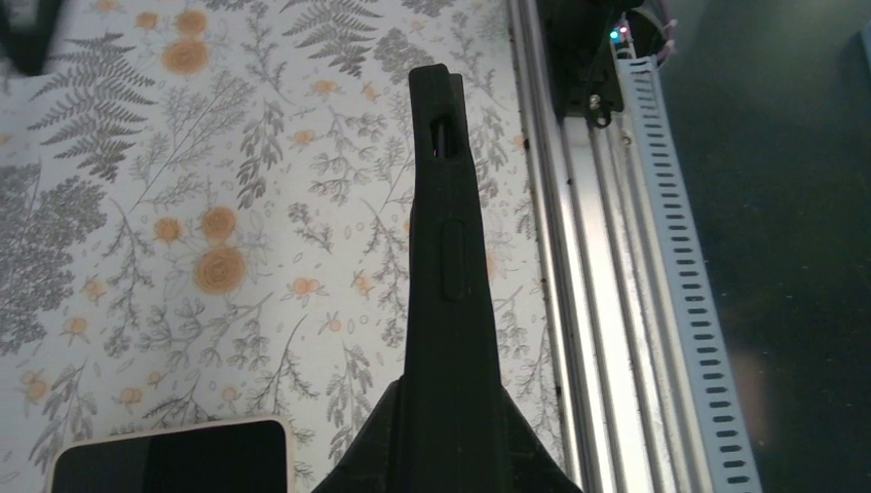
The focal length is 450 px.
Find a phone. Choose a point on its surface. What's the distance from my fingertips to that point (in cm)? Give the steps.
Where the fingertips would meet: at (445, 406), depth ≈ 9.5 cm
Phone: at (219, 456), depth ≈ 30.0 cm
Ahead = object depth - fingertip depth = 30.0 - 9.5 = 20.5 cm
Right of the fingertips ≈ -15.0 cm
Down from the fingertips ≈ 10.9 cm
Total distance = sqrt(ahead^2 + right^2 + down^2) = sqrt(20.5^2 + (-15.0)^2 + 10.9^2) = 27.6 cm
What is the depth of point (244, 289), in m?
0.350
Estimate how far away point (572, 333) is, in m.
0.372
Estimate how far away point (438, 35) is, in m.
0.457
